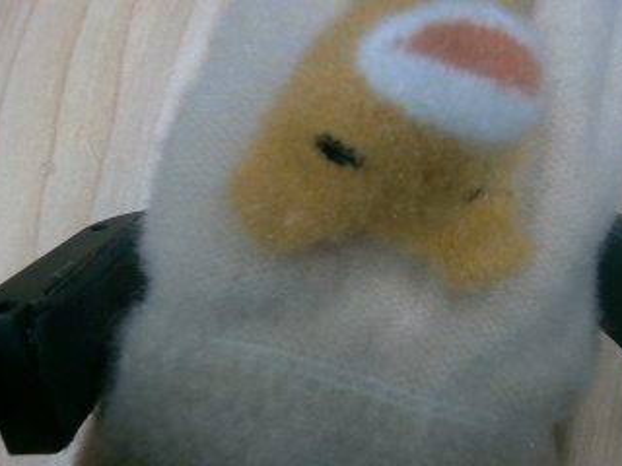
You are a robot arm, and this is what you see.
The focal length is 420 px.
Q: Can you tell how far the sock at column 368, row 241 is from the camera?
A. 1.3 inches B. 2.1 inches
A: B.
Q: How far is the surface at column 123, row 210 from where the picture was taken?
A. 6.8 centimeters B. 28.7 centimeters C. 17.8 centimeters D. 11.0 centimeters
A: D.
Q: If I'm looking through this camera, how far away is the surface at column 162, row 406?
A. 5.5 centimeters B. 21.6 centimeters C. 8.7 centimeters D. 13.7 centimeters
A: A.
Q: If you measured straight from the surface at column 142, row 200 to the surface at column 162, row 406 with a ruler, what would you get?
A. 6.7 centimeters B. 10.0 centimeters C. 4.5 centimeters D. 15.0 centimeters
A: A.
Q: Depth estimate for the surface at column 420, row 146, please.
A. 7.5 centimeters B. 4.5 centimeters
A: B.
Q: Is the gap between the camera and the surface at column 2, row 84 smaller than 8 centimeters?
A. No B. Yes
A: A.
